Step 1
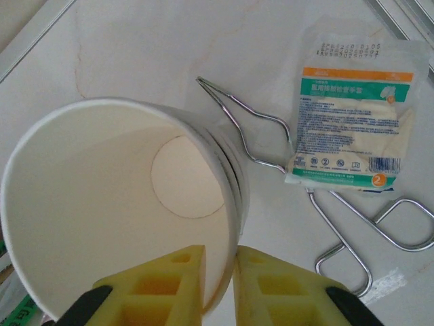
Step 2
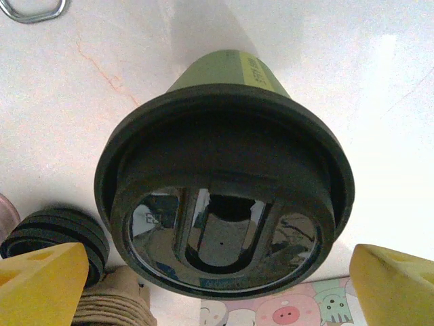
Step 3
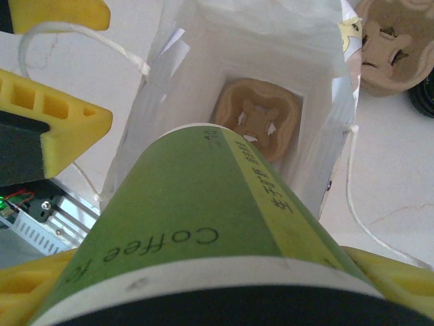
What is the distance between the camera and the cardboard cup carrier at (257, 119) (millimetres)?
379 mm
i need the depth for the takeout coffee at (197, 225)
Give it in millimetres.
55 mm
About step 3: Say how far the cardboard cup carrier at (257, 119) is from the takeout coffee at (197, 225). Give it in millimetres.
339 mm
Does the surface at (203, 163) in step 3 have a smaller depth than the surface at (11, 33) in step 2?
Yes
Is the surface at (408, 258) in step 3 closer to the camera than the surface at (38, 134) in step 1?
No
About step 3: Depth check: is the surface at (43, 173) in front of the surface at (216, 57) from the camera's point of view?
Yes
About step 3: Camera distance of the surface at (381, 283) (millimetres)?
67 mm
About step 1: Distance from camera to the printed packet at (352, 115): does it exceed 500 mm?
No
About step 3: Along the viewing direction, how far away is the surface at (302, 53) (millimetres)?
213 mm
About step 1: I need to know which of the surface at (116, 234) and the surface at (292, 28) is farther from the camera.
The surface at (292, 28)
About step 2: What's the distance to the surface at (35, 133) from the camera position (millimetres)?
212 mm
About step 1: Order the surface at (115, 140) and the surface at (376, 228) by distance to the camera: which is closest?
The surface at (115, 140)
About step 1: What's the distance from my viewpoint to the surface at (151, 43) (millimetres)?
245 mm
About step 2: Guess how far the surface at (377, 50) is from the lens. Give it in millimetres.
159 mm
